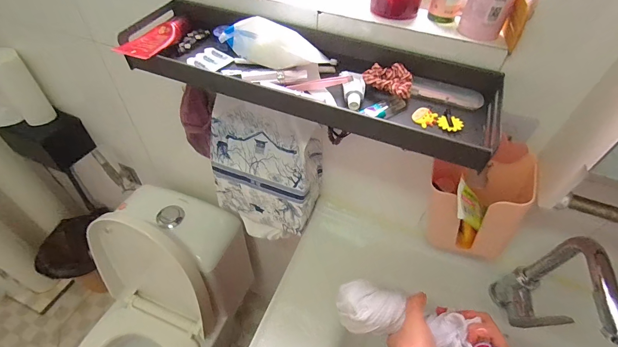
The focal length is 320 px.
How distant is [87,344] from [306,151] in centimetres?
87.1

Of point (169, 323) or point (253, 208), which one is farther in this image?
point (169, 323)

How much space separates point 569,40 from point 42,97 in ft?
3.847

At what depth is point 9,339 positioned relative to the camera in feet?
4.108

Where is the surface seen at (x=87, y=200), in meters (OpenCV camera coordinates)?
(-0.907, 0.109, 1.317)

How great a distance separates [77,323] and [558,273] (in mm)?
1635

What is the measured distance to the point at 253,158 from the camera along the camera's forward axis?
60.7 centimetres

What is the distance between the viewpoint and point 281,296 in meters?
0.602

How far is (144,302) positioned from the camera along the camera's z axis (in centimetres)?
97.3

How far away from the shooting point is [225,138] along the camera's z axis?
0.605 meters

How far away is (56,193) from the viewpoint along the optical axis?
4.312 feet

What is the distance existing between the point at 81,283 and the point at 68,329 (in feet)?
0.568

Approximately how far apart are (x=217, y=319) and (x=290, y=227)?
1.559 ft

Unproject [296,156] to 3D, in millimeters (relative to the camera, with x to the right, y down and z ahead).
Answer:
(-23, -30, 577)

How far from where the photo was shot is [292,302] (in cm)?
60.3

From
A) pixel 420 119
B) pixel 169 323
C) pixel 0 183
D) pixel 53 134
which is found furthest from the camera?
pixel 0 183

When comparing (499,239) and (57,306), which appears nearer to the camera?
(499,239)

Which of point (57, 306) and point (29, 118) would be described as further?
point (57, 306)

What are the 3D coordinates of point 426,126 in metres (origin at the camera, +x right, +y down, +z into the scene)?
(0.150, -0.060, 0.401)

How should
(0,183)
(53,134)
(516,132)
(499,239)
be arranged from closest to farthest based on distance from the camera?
(516,132) → (499,239) → (53,134) → (0,183)

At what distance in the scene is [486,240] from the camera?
0.530 m

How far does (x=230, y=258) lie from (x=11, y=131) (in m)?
0.703

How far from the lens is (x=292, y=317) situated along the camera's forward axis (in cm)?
59.2
